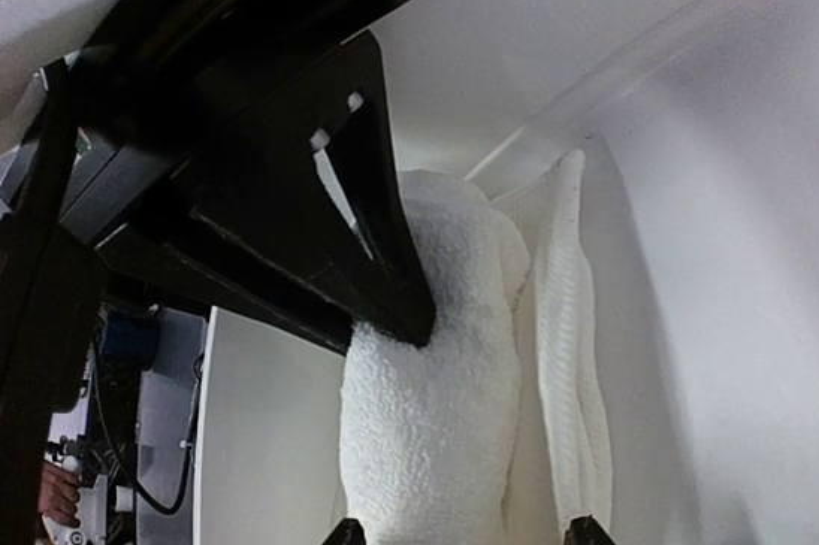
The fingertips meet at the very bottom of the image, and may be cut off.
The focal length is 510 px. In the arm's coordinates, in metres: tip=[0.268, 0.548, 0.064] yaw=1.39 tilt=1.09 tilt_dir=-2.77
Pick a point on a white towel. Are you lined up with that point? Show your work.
White towel: at (429, 415)
Spot straight below the gripper: (546, 533)
Gap right in the image ~ -0.013 m
Gap up in the image ~ 0.029 m
Image right, in the arm's axes = (cos(yaw), sin(yaw)) = (cos(1.39), sin(1.39)) = (0.180, 0.984)
Image up, in the arm's axes = (-sin(yaw), cos(yaw)) = (-0.984, 0.180)
Move = gap right * image right + gap up * image up = -0.013 * (0.180, 0.984) + 0.029 * (-0.984, 0.180) = (-0.031, -0.008) m
New position = tip + move = (0.268, 0.548) + (-0.031, -0.008) = (0.237, 0.540) m
Length of the move = sqrt((-0.031)**2 + (-0.008)**2) = 0.032 m
Lined up (within 0.02 m)? 0.032 >= 0.02, so no
